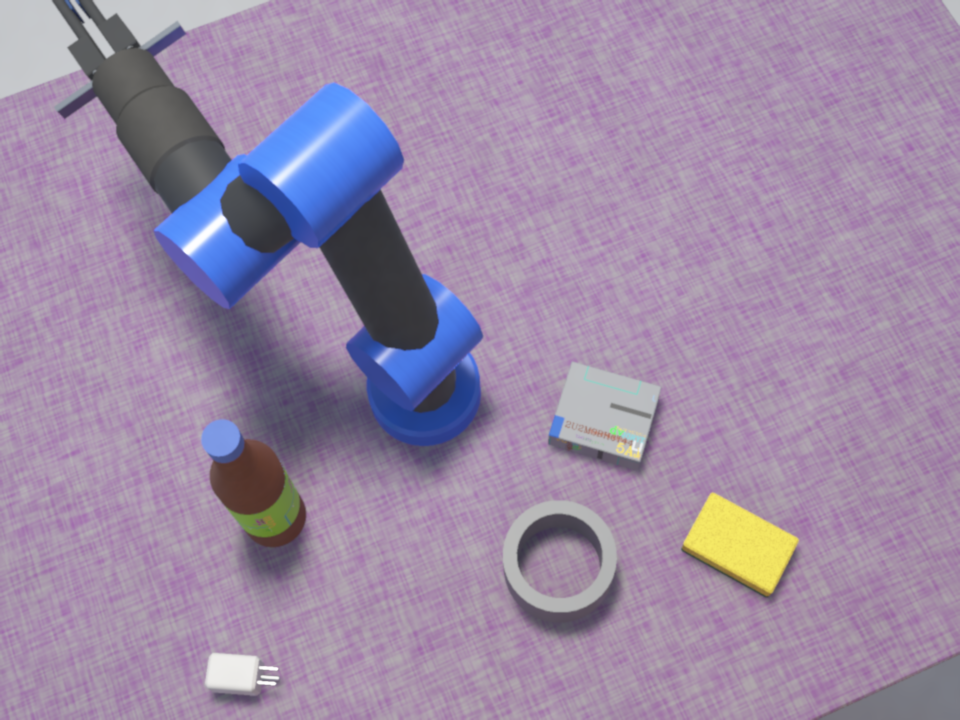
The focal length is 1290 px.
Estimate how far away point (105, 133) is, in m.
1.37
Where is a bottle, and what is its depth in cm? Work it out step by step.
Position in the image: (253, 485)
Edges: (223, 504), (278, 460)
Apparent size = √((278 - 223)² + (504 - 460)²) = 70 px
True size ≈ 5.8 cm
Depth = focal length × true size / apparent size = 1290 × 5.8 / 70 = 106.9 cm
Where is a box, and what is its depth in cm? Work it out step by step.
Position in the image: (604, 415)
Edges: (559, 402), (649, 428)
Apparent size = √((649 - 559)² + (428 - 402)²) = 94 px
True size ≈ 8.7 cm
Depth = focal length × true size / apparent size = 1290 × 8.7 / 94 = 119.4 cm
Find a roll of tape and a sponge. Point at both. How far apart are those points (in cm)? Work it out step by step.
Roll of tape: pixel (572, 521), depth ≈ 116.9 cm
Sponge: pixel (740, 545), depth ≈ 116.0 cm
Difference in the image plane ≈ 15.2 cm
Depth difference = 116.9 - 116.0 = 0.9 cm
Distance = √(difference in the image plane² + depth difference²) = √(15.2² + 0.9²) = 15.2 cm
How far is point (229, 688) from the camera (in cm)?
112.2
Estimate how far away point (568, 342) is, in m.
1.27
